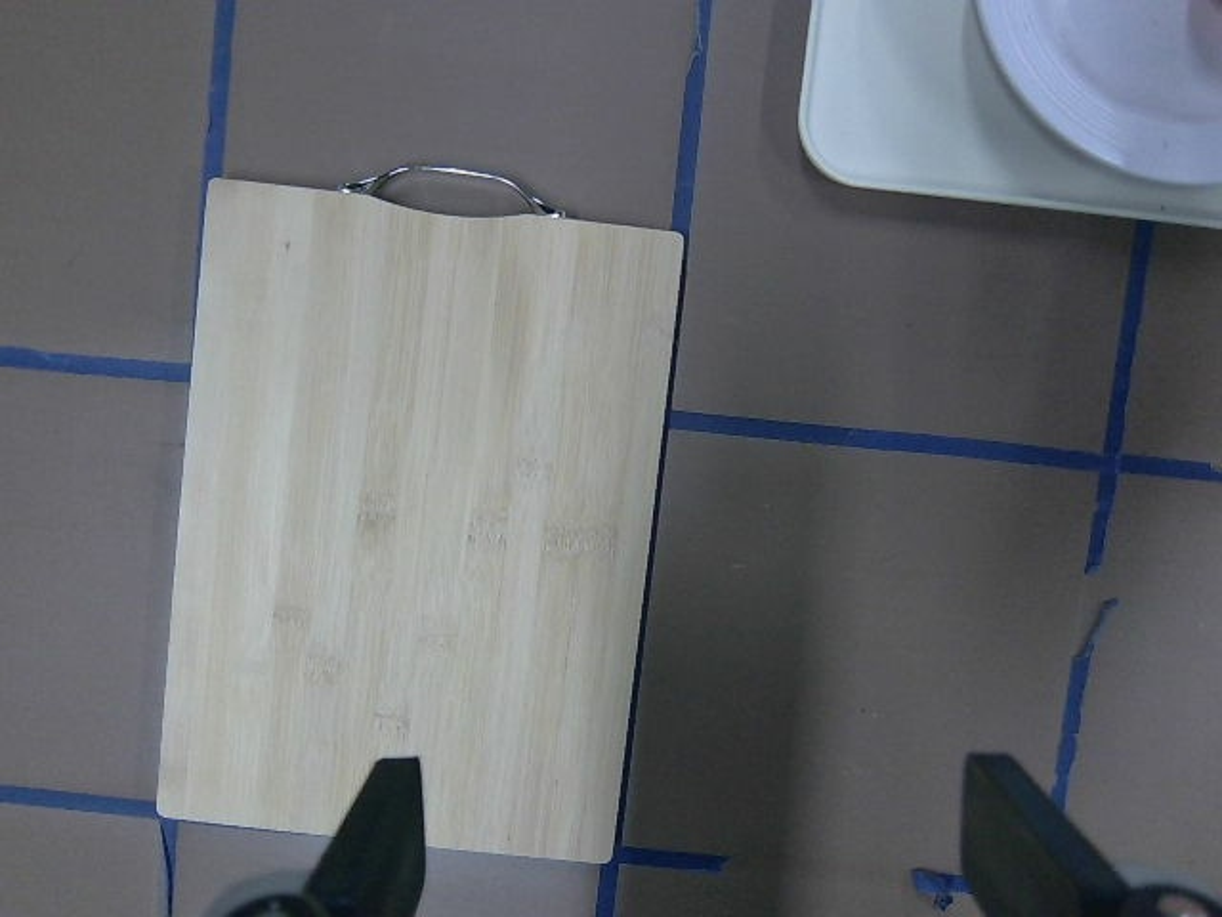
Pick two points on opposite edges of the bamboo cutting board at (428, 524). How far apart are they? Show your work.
Actual span ≈ 24.1 cm
Edges: (182, 497), (645, 548)
Span in pixels = √((645 − 182)² + (548 − 497)²) = 466 px
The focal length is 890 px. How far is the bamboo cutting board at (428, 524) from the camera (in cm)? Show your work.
Depth = focal length × actual span / span in pixels = 890 × 24.1 / 466 = 46.0 cm
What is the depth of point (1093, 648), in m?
0.475
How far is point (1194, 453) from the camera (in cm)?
47.0
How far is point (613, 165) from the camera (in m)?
0.457
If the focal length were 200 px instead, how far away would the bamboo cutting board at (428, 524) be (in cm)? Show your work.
Depth = focal length × actual span / span in pixels = 200 × 24.1 / 466 = 10.3 cm
